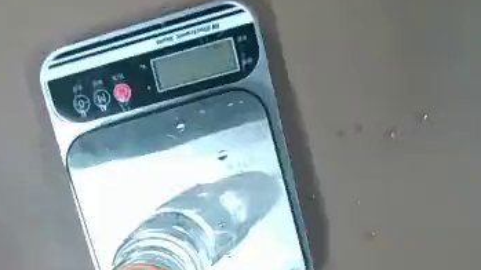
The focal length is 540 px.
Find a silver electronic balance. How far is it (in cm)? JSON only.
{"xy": [163, 105], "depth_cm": 34.8}
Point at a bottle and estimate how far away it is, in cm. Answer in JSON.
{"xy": [163, 263], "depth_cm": 25.8}
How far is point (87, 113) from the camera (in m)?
0.357
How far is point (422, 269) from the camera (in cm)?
36.7
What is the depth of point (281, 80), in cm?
35.4
